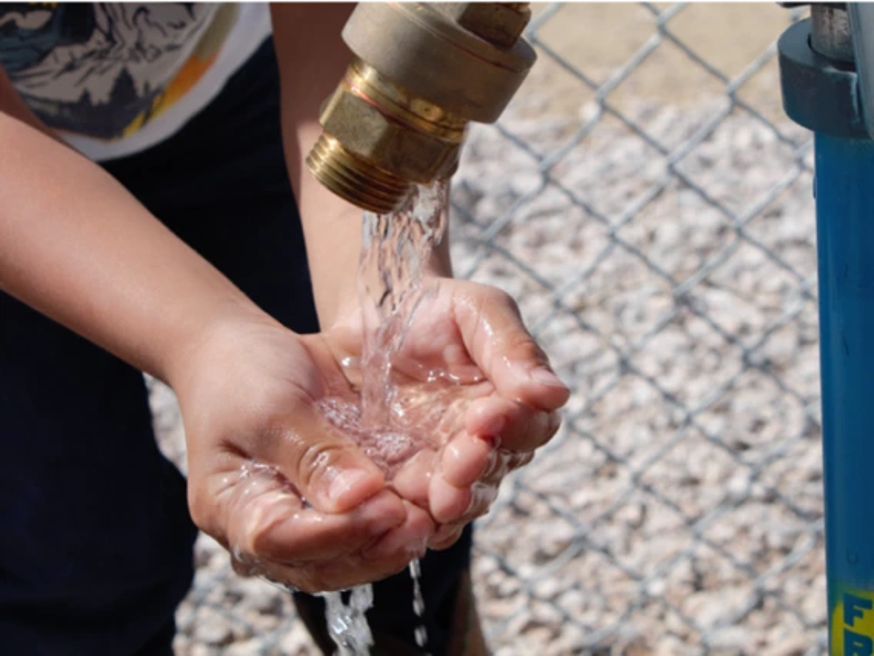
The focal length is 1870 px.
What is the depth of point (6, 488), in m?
0.840
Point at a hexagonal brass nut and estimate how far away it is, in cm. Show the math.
Position in the image: (386, 139)
Edge pixels: (322, 108), (451, 171)
Size in the image = √((451 − 322)² + (171 − 108)²) = 144 px
Actual size ≈ 4.7 cm
Depth = focal length × actual size ÷ size in the image = 1870 × 4.7 ÷ 144 = 61.0 cm
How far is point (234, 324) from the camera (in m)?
0.734
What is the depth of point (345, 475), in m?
0.675
